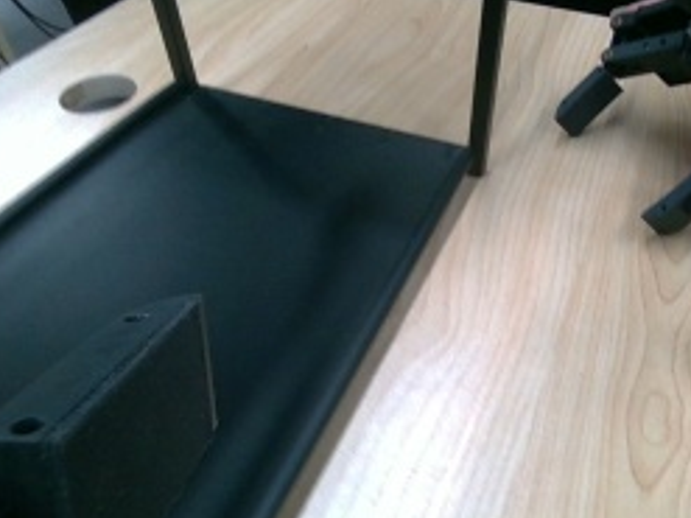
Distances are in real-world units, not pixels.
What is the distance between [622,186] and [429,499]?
0.222 meters

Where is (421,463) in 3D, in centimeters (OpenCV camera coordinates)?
(3.0, 7.9, 23.1)

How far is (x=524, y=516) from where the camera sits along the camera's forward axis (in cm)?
21.3

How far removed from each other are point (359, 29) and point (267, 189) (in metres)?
0.209

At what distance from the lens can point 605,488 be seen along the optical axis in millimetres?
218

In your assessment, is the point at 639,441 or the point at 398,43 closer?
the point at 639,441

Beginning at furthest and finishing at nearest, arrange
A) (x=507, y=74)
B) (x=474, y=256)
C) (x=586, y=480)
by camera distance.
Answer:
(x=507, y=74) → (x=474, y=256) → (x=586, y=480)

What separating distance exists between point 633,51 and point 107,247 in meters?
0.302

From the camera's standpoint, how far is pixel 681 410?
0.239m

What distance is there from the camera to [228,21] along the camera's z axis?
19.77 inches

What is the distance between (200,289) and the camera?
11.51 inches

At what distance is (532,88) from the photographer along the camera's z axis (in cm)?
42.1

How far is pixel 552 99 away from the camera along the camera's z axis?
41.0cm

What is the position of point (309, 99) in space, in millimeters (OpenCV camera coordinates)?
(-23, -107, 418)

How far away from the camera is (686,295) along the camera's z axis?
0.924 ft

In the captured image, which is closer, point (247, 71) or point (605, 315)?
point (605, 315)

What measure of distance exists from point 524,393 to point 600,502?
0.053 metres

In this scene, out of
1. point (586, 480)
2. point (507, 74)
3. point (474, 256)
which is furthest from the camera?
point (507, 74)

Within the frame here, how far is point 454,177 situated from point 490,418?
5.73 inches

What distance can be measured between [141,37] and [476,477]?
1.384ft

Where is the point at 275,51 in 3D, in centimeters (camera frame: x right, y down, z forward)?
(-5.0, -15.3, 46.6)

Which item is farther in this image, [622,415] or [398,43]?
[398,43]

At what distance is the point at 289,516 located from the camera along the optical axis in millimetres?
220
